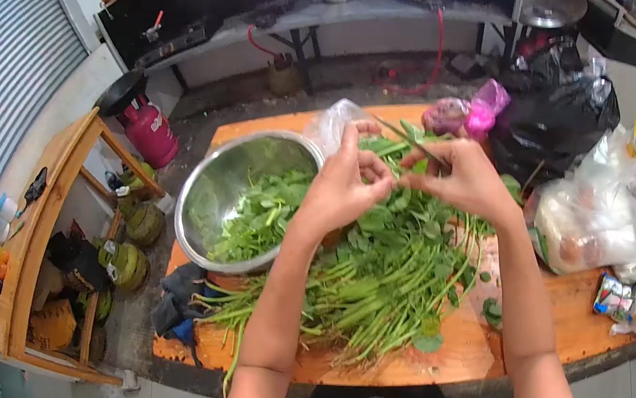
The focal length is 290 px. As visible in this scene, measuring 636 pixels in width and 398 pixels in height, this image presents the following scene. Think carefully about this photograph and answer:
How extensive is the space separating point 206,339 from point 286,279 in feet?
0.870

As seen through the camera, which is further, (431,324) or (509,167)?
(509,167)

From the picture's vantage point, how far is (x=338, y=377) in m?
0.360

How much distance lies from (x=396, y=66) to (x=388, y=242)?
5.870 ft

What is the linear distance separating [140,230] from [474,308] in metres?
1.575

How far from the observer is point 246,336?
12.39 inches

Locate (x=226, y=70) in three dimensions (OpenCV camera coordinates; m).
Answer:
(-0.766, -1.039, 2.121)

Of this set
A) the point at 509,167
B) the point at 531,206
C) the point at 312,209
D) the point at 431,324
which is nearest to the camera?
the point at 312,209

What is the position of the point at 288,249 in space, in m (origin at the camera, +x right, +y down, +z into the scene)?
(-0.031, 0.051, 0.295)

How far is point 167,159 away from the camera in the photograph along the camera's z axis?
1881 mm

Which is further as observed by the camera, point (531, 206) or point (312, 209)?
point (531, 206)

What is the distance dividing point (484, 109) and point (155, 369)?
5.250 feet

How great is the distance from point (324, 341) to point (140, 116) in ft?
6.324

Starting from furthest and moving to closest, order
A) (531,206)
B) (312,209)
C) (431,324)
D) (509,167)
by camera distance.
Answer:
(509,167), (531,206), (431,324), (312,209)

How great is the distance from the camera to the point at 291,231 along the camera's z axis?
0.296 m

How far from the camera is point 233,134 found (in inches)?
28.72

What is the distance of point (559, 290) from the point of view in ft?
1.127

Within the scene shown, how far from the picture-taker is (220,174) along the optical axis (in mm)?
566

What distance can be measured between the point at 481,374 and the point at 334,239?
32.6 cm

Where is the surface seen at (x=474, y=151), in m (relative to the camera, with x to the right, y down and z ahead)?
(0.161, -0.054, 0.271)

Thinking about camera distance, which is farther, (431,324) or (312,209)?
(431,324)

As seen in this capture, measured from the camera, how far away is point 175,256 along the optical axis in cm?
53.5

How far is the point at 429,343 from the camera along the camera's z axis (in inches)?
14.01
